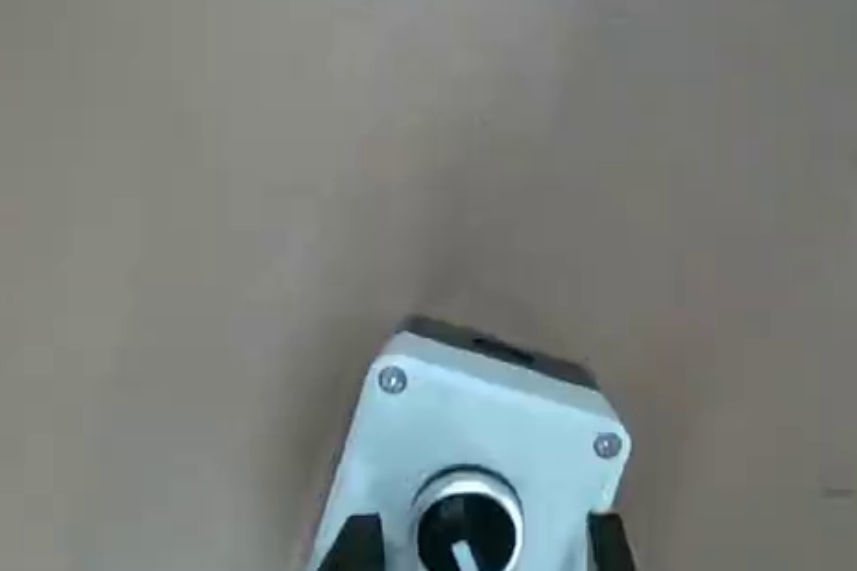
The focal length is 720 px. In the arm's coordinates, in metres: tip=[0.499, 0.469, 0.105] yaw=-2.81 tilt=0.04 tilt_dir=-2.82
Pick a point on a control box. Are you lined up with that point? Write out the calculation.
Control box: pixel (468, 525)
Spot straight below the gripper: (490, 506)
Offset right in the picture ≈ -0.006 m
Offset up in the picture ≈ -0.004 m
Picture right, in the arm's axes = (cos(yaw), sin(yaw)) = (cos(-2.81), sin(-2.81)) = (-0.946, -0.326)
Picture up, in the arm's axes = (-sin(yaw), cos(yaw)) = (0.326, -0.946)
Move = offset right × picture right + offset up × picture up = -0.006 × (-0.946, -0.326) + (-0.004) × (0.326, -0.946) = (0.004, 0.006) m
Target = tip + move = (0.499, 0.469) + (0.004, 0.006) = (0.503, 0.475) m
Length of the move = √(0.004² + 0.006²) = 0.007 m
Lined up (within 0.02 m)? 0.007 < 0.02, so yes
